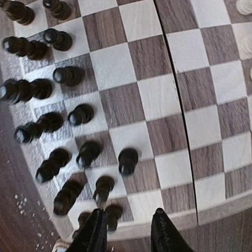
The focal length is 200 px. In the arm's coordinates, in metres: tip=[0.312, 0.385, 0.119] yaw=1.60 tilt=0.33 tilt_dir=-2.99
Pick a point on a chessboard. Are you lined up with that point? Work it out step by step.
Chessboard: at (152, 93)
Where the gripper would land: (131, 172)
Gap right in the picture ≈ 0.017 m
Gap up in the picture ≈ 0.064 m
Picture right, in the arm's axes = (cos(yaw), sin(yaw)) = (cos(1.60), sin(1.60)) = (-0.029, 1.000)
Picture up, in the arm's axes = (-sin(yaw), cos(yaw)) = (-1.000, -0.029)
Move = gap right × picture right + gap up × picture up = 0.017 × (-0.029, 1.000) + 0.064 × (-1.000, -0.029) = (-0.064, 0.015) m
Target = tip + move = (0.312, 0.385) + (-0.064, 0.015) = (0.248, 0.400) m
Distance to move = √((-0.064)² + 0.015²) = 0.066 m
Lined up (within 0.02 m)? 0.066 ≥ 0.02, so no
